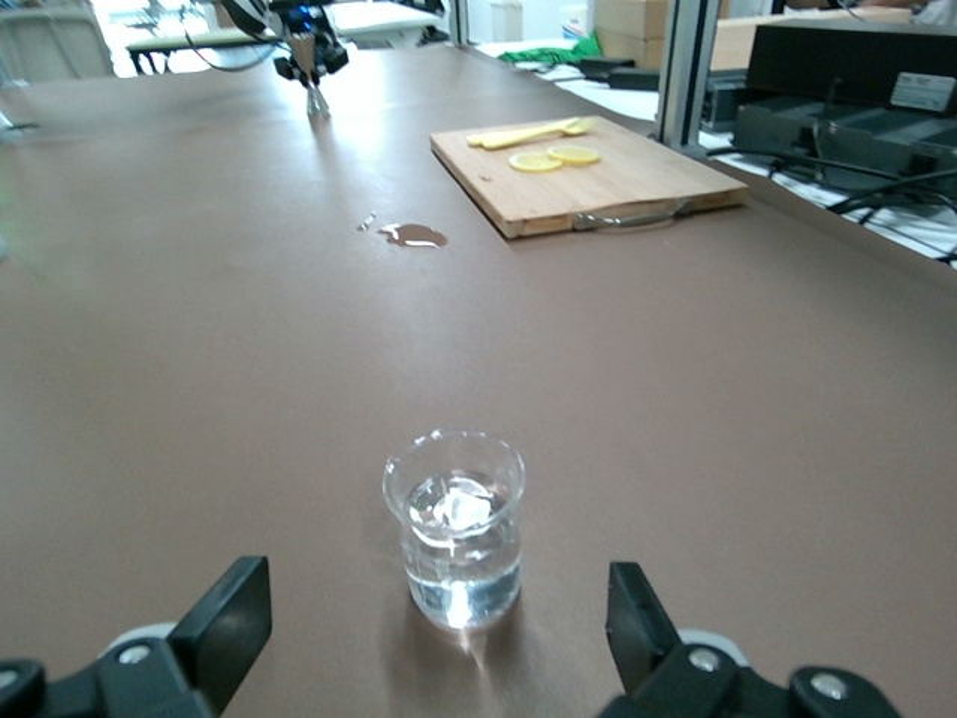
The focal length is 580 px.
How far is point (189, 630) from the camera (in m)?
0.113
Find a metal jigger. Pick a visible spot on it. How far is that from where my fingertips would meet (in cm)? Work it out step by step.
Where the fingertips would meet: at (444, 572), depth ≈ 16.4 cm
Metal jigger: at (304, 44), depth ≈ 86.4 cm
Ahead = object depth − fingertip depth = 86.4 − 16.4 = 70.0 cm
Right of the fingertips ≈ -25.8 cm
Down from the fingertips ≈ -53.7 cm
Distance = √(ahead² + right² + down²) = √(70.0² + (-25.8)² + (-53.7)²) = 91.9 cm
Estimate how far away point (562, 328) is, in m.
0.381
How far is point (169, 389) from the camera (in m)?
0.346
